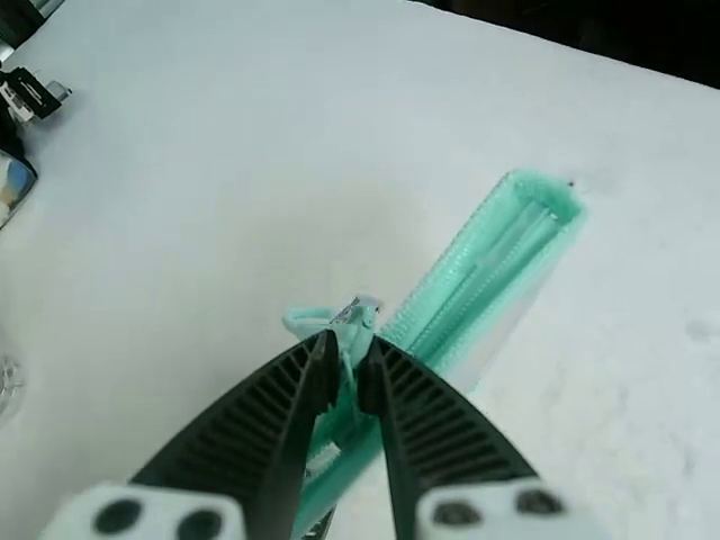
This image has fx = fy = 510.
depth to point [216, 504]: 7.5 centimeters
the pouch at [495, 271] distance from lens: 16.0 centimeters
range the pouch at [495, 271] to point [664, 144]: 27.0 centimeters
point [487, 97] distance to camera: 38.9 centimeters
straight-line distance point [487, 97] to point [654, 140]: 12.1 centimeters
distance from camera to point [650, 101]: 36.7 centimeters
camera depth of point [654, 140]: 35.7 centimeters
